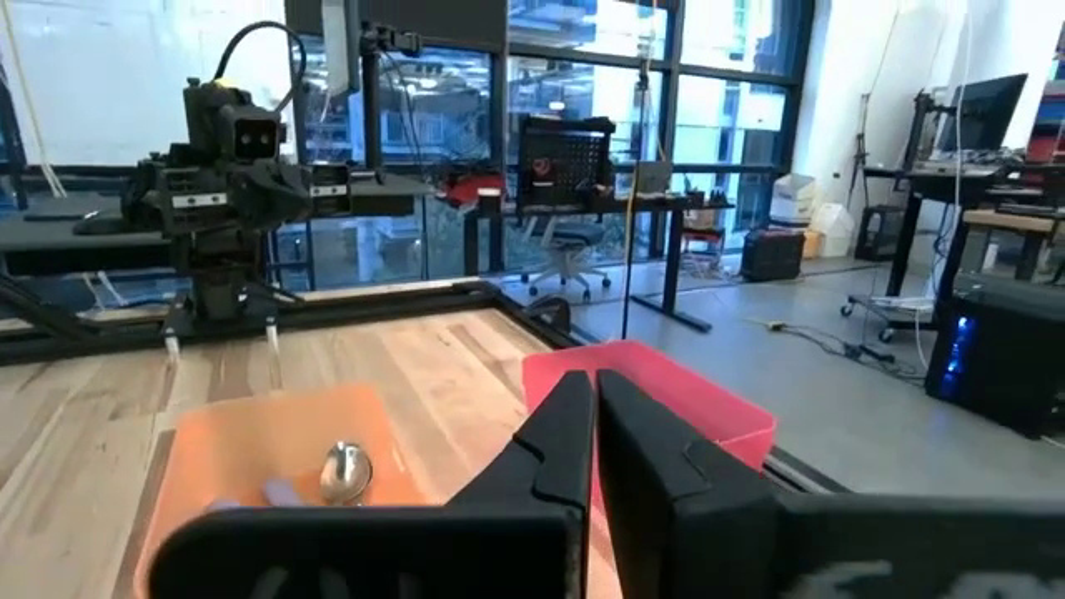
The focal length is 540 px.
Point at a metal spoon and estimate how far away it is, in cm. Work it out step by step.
Location: (350, 468)
Edge pixels: (324, 469), (369, 480)
Apparent size = sqrt((369 - 324)**2 + (480 - 469)**2) = 46 px
True size ~ 3.3 cm
Distance from the camera = focal length * true size / apparent size = 540 * 3.3 / 46 = 38.7 cm
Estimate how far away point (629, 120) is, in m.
4.437
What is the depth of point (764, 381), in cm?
268.6
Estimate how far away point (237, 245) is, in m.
0.647
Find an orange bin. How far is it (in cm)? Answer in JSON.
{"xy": [257, 440], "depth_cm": 39.2}
